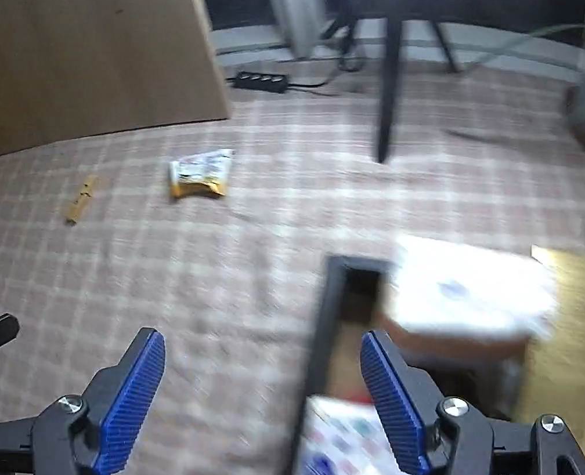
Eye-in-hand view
Which lies at the greater depth: the black container at column 327, row 303 or pixel column 30, row 235?
Pixel column 30, row 235.

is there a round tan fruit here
Nope.

